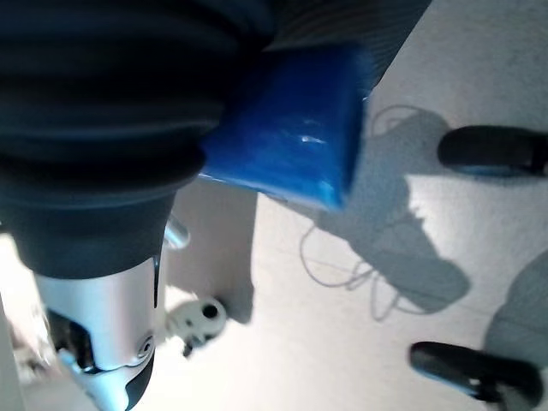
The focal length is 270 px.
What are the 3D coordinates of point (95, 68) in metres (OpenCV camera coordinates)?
(-0.043, -0.039, 0.071)

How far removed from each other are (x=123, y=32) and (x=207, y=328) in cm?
62.1

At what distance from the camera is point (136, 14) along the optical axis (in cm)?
7.0

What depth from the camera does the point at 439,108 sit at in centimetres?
41.7

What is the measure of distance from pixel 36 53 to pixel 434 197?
1.684 ft

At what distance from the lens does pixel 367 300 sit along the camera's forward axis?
524 millimetres

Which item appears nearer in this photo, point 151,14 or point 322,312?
point 151,14

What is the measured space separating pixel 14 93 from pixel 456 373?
0.631m

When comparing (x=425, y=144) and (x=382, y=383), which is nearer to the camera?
(x=425, y=144)

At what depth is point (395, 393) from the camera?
1.762 ft

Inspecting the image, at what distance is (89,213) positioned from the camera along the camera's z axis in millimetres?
80

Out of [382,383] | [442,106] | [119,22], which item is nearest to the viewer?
[119,22]

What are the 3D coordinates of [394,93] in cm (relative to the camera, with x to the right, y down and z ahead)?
(21.4, -20.0, 43.4)

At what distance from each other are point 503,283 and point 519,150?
21.1cm

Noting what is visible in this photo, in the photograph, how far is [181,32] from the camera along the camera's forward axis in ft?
0.241

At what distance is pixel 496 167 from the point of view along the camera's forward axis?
0.384m

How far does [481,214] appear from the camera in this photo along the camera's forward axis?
0.428 metres
